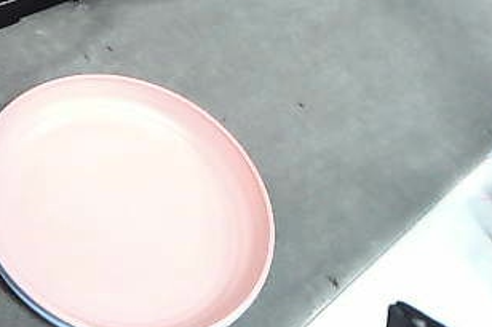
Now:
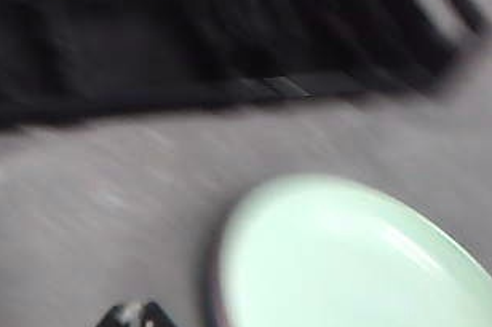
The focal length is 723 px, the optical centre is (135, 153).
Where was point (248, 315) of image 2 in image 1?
[16, 227]
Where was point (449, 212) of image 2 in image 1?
[183, 76]
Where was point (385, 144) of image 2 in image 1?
[114, 30]
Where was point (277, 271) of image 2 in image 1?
[35, 179]
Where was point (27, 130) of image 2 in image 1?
out of view
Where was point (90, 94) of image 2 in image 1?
out of view
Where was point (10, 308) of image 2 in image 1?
out of view
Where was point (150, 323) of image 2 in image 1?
on the gripper
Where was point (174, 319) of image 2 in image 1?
out of view
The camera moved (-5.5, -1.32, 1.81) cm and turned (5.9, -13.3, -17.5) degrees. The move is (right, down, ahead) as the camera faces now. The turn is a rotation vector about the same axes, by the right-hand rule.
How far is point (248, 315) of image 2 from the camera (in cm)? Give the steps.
In image 1: (16, 227)
Lens distortion: small
Without the rotation = (16, 227) rotated by (-5.9, 13.3, 17.5) degrees = (154, 287)
Parallax in x = 154 - 248 = -94 px
Pixels from centre = 154 - 135 = 19 px
Depth = (focal length · move right - pixels from centre · move ahead) / parallax = (723 · (-5.5) - 19 · 1.81) / (-94) = (-3976.5 - 34.39) / (-94) = -4010.89 / (-94) = 42.7 cm
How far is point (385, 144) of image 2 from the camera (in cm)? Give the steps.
In image 1: (114, 30)
Lens distortion: small
Without the rotation = (114, 30) rotated by (-5.9, 13.3, 17.5) degrees = (308, 128)
Parallax in x = 308 - 385 = -77 px
Pixels from centre = 308 - 135 = 173 px
Depth = (focal length · move right - pixels from centre · move ahead) / parallax = (723 · (-5.5) - 173 · 1.81) / (-77) = (-3976.5 - 313.13) / (-77) = -4289.63 / (-77) = 55.7 cm
